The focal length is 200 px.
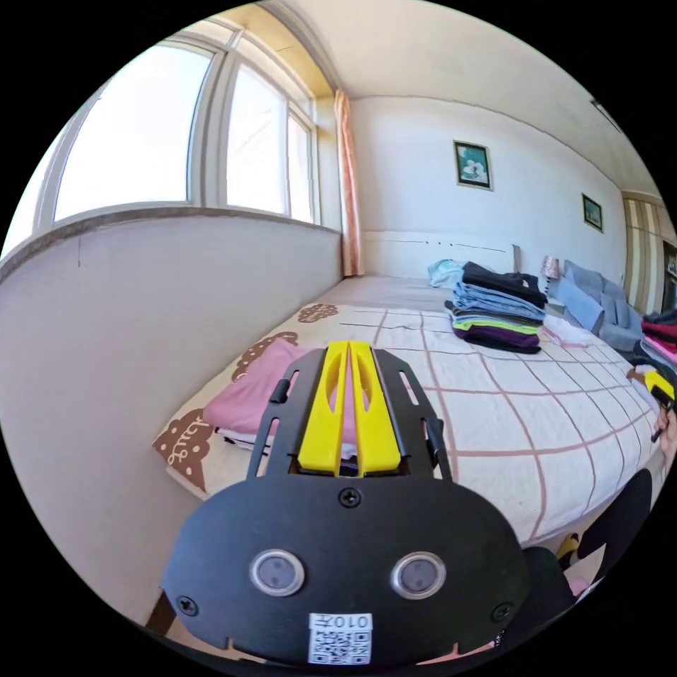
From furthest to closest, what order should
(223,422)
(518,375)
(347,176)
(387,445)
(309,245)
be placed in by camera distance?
(347,176) > (309,245) > (518,375) > (223,422) > (387,445)

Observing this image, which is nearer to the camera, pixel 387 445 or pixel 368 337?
pixel 387 445

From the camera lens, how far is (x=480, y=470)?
0.754 feet

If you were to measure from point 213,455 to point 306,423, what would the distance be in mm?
343

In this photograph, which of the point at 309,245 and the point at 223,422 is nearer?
the point at 223,422

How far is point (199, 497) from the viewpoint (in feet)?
0.704

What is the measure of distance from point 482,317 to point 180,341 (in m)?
0.937

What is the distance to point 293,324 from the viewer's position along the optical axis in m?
0.840

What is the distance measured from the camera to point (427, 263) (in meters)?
1.869

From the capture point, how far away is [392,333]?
740mm

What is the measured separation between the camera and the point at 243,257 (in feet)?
2.043

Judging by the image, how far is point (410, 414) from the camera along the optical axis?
75mm

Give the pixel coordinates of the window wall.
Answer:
(140, 316)

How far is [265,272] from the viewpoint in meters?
0.760

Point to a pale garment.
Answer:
(567, 331)

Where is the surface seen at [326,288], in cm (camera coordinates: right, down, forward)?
(-9.0, -38.5, 151.2)

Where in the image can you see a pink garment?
[258,395]

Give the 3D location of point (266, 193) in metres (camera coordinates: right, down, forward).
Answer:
(-0.403, -0.813, 0.906)

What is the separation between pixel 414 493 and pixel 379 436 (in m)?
0.026

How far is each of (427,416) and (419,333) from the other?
2.313 feet
